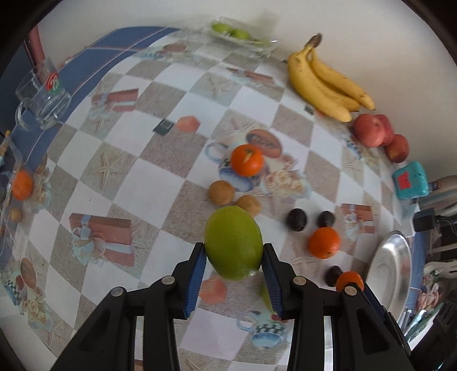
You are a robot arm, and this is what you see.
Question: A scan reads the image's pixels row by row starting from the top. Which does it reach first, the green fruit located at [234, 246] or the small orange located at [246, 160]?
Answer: the small orange

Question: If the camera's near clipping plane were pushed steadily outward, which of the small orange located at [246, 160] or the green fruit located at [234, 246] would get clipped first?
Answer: the green fruit

